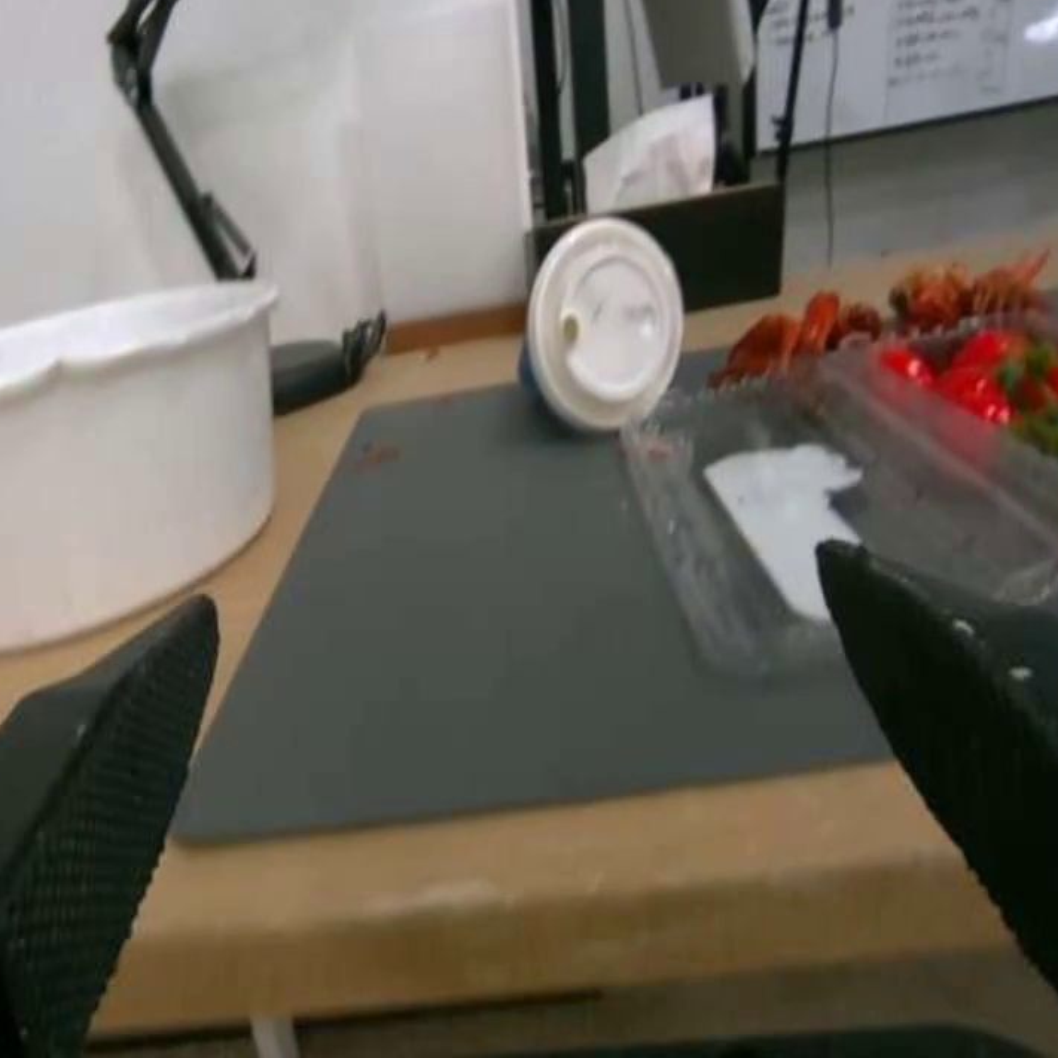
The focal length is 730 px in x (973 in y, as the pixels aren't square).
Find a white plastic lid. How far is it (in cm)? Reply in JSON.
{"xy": [609, 311], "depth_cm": 40.6}
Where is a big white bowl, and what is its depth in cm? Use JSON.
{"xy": [43, 475], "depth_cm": 29.2}
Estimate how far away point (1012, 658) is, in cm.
8.3
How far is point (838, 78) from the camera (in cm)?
233.0
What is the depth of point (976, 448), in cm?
25.4
